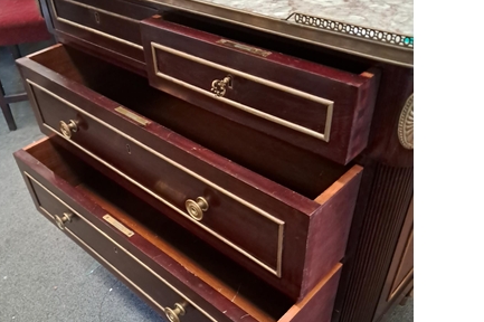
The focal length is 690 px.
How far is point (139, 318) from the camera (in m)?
1.963
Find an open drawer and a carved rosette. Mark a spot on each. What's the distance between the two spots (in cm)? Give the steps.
Open drawer: at (196, 169), depth ≈ 135.3 cm
Carved rosette: at (407, 124), depth ≈ 120.0 cm
Gap across the image ≈ 37.4 cm
Depth gap = 135.3 - 120.0 = 15.3 cm
Total distance = sqrt(gap across the image^2 + depth gap^2) = sqrt(37.4^2 + 15.3^2) = 40.4 cm
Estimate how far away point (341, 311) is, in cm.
155.3
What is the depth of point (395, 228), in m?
1.369
